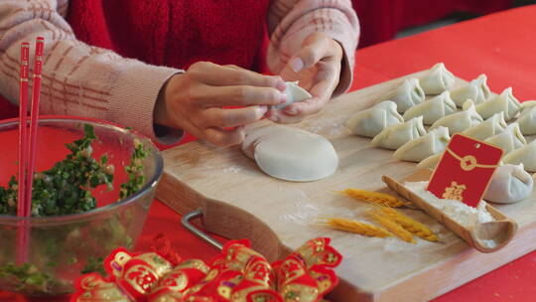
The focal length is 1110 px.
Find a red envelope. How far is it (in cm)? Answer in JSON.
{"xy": [465, 170], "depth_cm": 117.2}
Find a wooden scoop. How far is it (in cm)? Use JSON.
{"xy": [471, 234], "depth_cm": 110.7}
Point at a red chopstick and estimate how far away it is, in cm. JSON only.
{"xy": [27, 146], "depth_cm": 105.4}
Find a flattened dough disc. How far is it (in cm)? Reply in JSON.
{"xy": [291, 153], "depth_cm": 126.0}
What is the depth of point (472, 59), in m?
1.663
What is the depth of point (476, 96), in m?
1.434
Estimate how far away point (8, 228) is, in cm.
99.1
